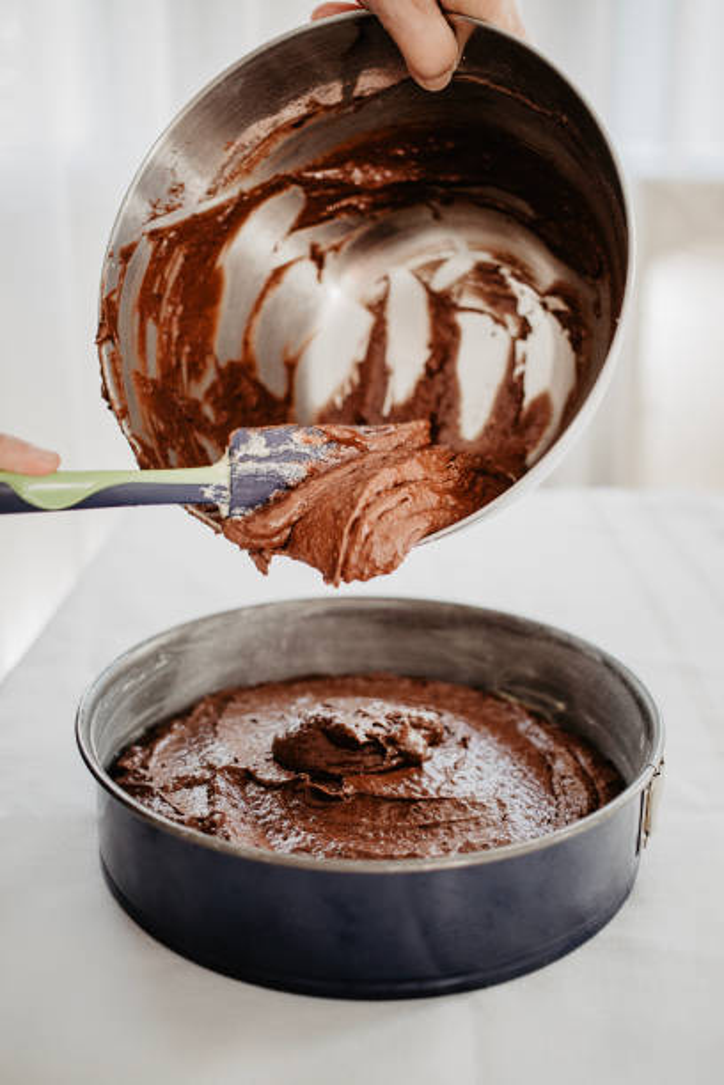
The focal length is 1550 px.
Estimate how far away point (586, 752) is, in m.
0.80
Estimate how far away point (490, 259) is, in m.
0.85
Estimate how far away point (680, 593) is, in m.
1.03
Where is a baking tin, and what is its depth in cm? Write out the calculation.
Location: (375, 896)
Edges: (103, 805), (646, 811)
Apparent span = √((646 - 103)² + (811 - 805)²) = 543 px
Real span ≈ 22.9 cm
Distance from the camera = focal length × real span / apparent span = 1550 × 22.9 / 543 = 65.4 cm
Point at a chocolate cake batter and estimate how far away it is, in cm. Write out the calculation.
Location: (364, 770)
Edges: (116, 763), (620, 777)
Apparent span = √((620 - 116)² + (777 - 763)²) = 504 px
Real span ≈ 24.6 cm
Distance from the camera = focal length × real span / apparent span = 1550 × 24.6 / 504 = 75.7 cm
